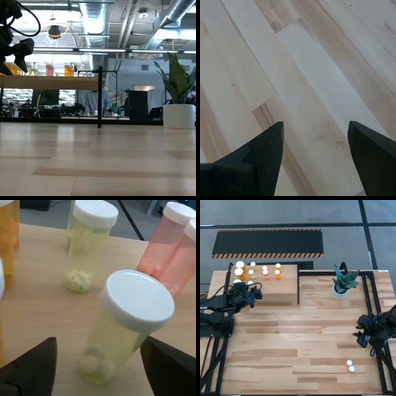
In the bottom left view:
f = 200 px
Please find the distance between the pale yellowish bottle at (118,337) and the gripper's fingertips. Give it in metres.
0.035 metres
